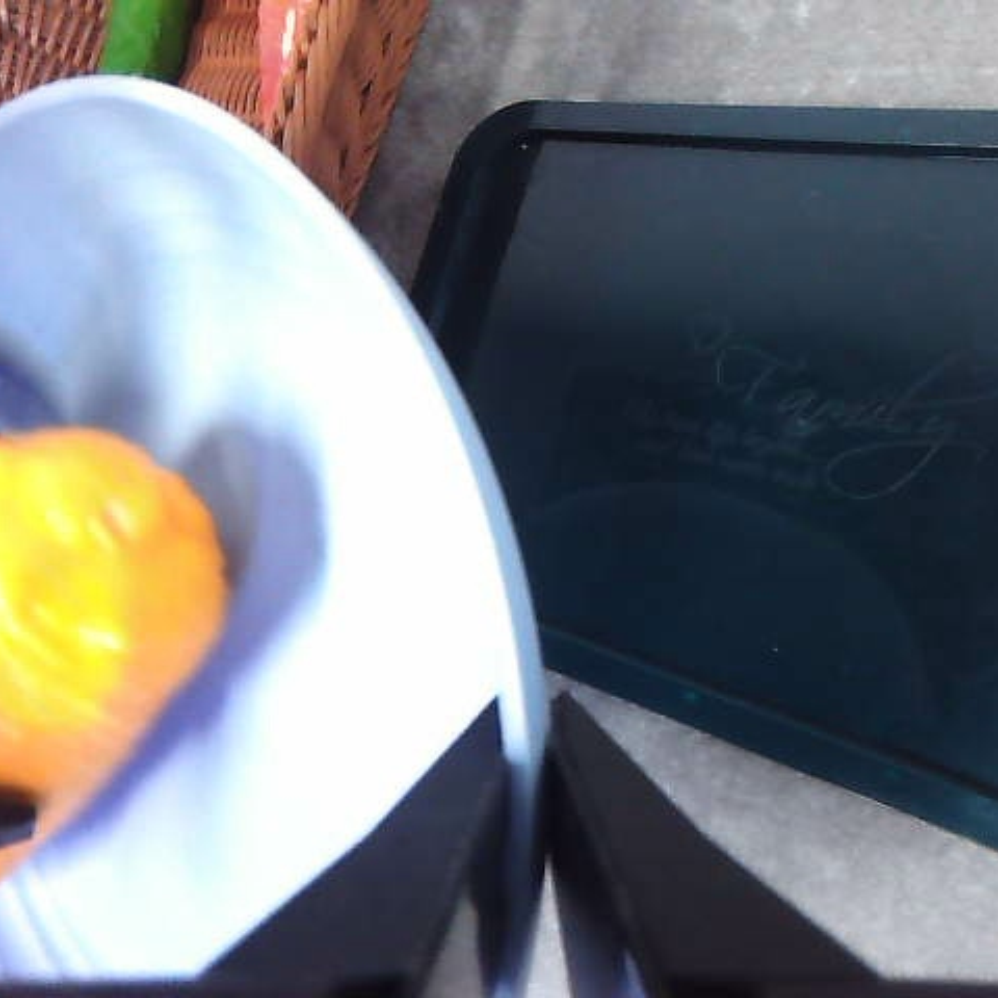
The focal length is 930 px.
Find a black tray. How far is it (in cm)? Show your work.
Pixel: (818, 379)
Opposite edges: (795, 109), (795, 764)
Apparent size = 764 - 109 = 655 px
Physical size ≈ 16.9 cm
Depth = focal length · physical size / apparent size = 930 · 16.9 / 655 = 24.0 cm
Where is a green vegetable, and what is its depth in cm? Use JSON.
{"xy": [148, 32], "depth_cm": 36.5}
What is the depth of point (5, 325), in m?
0.189
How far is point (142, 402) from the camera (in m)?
0.176
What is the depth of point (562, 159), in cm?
29.2
